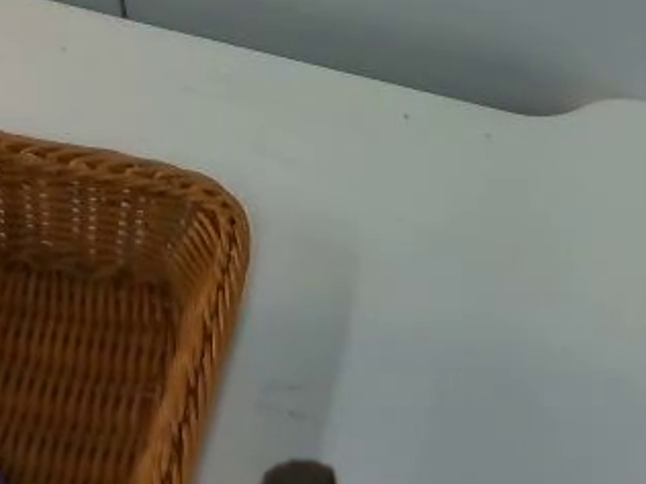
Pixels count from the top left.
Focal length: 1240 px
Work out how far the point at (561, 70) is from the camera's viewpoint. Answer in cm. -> Estimated at 67.0 cm.
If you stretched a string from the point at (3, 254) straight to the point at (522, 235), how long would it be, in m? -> ~0.252 m
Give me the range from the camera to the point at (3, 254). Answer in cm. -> The camera is 59.8 cm from the point at (3, 254).
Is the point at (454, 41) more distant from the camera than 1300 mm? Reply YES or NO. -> NO
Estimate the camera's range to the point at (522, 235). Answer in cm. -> 62.3 cm or so.
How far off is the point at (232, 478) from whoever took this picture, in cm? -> Maybe 54.7 cm.
